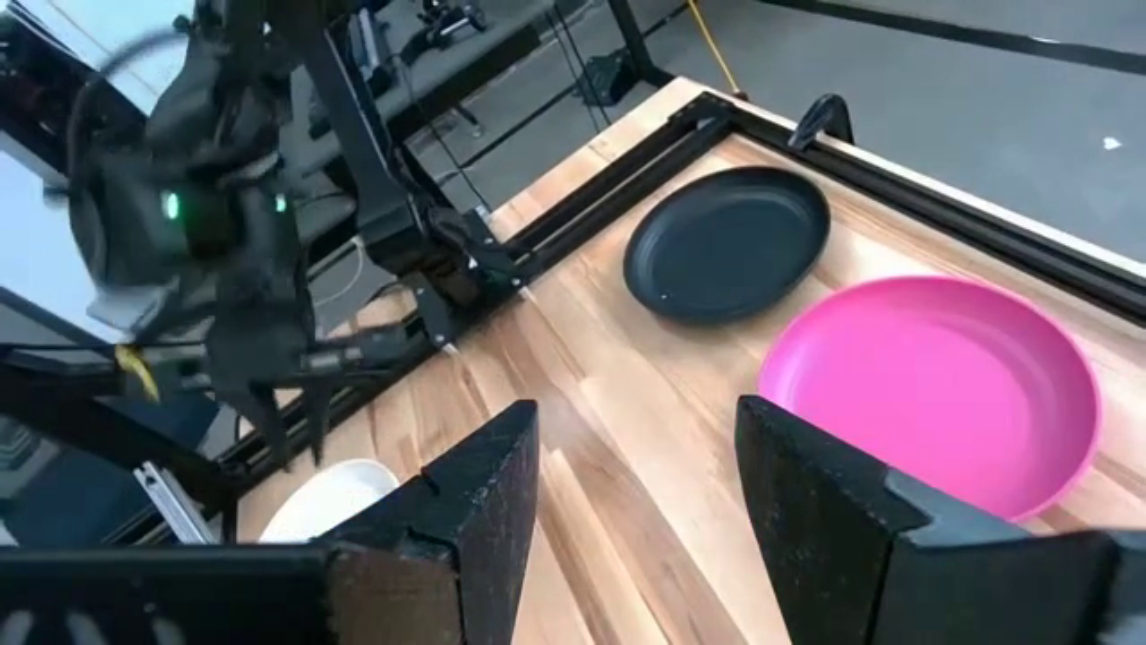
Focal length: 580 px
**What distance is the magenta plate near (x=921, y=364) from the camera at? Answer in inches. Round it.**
16 in

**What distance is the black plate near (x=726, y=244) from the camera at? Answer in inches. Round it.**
22 in

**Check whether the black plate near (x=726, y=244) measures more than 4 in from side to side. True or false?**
True

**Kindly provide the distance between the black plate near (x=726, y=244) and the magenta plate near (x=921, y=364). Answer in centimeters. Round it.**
21 cm

